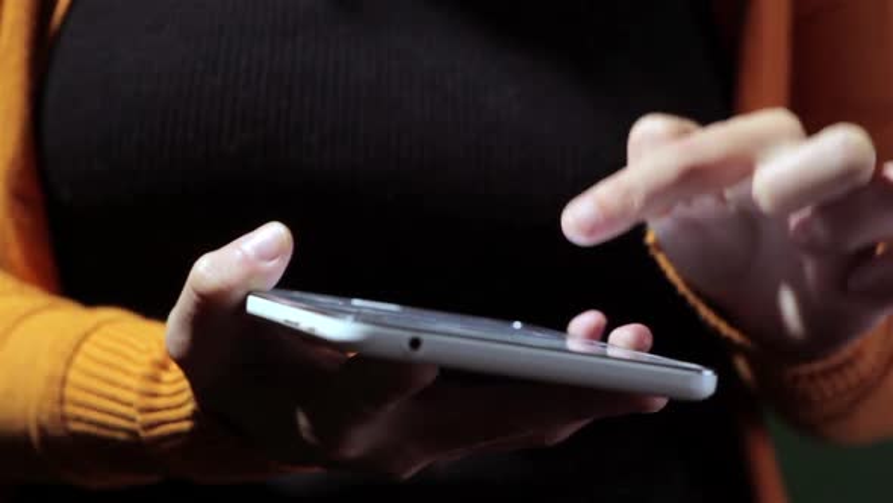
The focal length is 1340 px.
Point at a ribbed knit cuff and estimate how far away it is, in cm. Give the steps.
Pixel: (143, 417)
Edge pixels: (70, 365), (261, 478)
Span in pixels = √((261 - 70)² + (478 - 365)²) = 222 px
Physical span ≈ 8.6 cm
Depth = focal length × physical span / span in pixels = 1340 × 8.6 / 222 = 51.9 cm
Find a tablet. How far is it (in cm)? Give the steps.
Pixel: (479, 344)
Edge pixels: (247, 303), (715, 385)
Span in pixels = √((715 - 247)² + (385 - 303)²) = 475 px
Physical span ≈ 13.8 cm
Depth = focal length × physical span / span in pixels = 1340 × 13.8 / 475 = 38.9 cm
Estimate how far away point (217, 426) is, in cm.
49.7
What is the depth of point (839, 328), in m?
0.555
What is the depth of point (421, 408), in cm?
46.5
